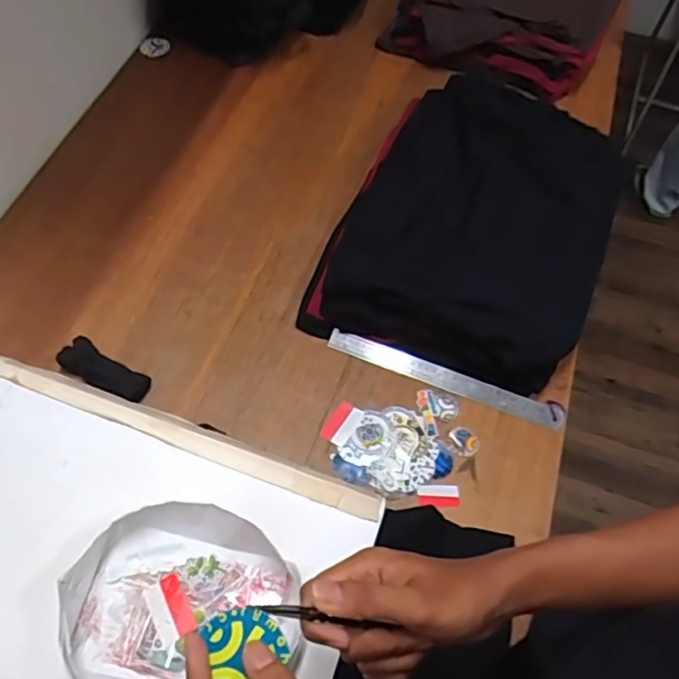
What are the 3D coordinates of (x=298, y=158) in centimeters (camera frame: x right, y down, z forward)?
(-7.0, -30.6, 104.3)

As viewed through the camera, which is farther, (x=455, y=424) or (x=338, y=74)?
(x=338, y=74)

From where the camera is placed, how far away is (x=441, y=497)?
0.752 metres

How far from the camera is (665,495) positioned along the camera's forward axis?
1598 millimetres

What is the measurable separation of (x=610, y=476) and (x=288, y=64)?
1.277 m

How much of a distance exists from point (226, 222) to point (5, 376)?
453 mm

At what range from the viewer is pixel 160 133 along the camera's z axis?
1.073 m

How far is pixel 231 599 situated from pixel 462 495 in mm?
350

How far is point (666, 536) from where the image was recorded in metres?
0.409

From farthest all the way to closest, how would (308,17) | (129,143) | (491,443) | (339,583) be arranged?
(308,17)
(129,143)
(491,443)
(339,583)

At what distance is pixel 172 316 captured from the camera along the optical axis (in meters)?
0.854

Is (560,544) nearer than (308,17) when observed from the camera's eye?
Yes

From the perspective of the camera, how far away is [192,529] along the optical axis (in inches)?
21.17

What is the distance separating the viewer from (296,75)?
1124 mm

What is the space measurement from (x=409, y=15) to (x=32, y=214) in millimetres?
754

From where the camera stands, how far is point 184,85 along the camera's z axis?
1.141 meters

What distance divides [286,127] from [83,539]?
2.559 ft

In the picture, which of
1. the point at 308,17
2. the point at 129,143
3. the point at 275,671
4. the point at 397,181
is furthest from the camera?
the point at 308,17

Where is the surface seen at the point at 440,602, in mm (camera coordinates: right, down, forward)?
(61, 158, 360)

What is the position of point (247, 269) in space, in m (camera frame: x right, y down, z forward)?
(-0.140, -0.105, 0.919)

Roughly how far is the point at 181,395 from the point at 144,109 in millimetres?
603

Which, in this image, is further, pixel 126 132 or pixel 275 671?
pixel 126 132

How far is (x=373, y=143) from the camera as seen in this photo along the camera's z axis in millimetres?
1081
